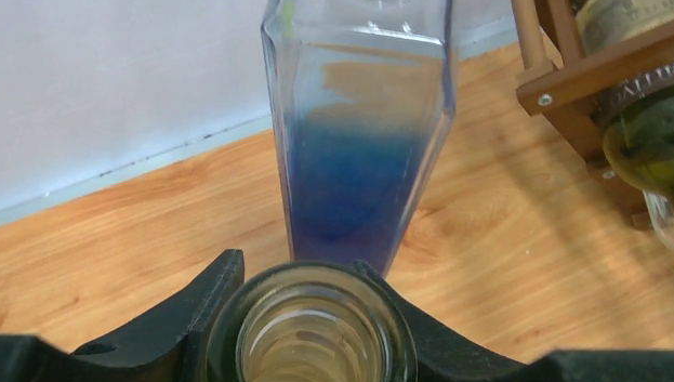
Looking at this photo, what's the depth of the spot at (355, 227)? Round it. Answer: 9 in
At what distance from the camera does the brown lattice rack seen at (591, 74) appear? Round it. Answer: 10 in
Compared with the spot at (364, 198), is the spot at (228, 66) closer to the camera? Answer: No
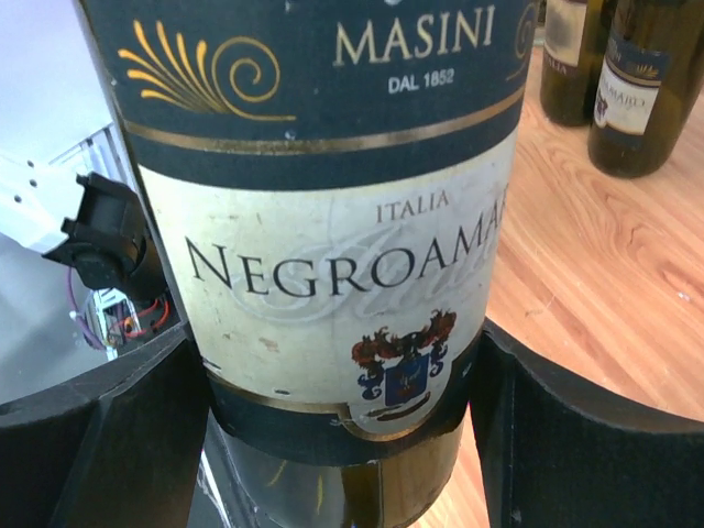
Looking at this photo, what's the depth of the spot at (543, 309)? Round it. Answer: 16 in
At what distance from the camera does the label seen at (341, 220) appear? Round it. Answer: 3 in
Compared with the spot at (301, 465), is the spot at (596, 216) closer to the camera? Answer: No
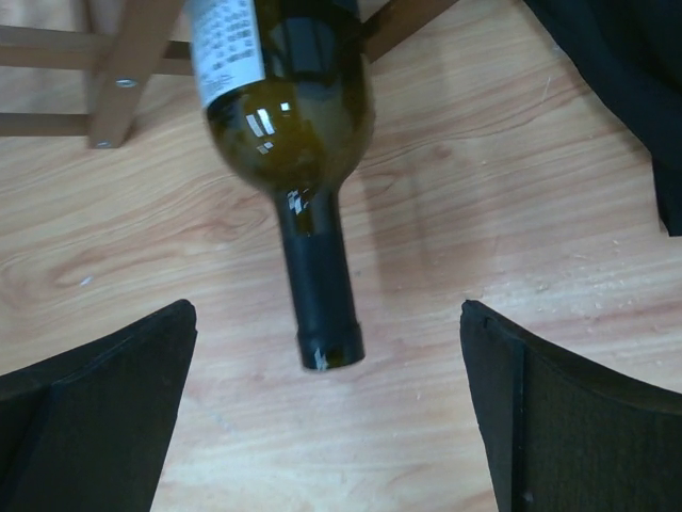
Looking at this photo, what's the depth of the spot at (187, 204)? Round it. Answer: 12 in
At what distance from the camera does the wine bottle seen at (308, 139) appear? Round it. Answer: 7 in
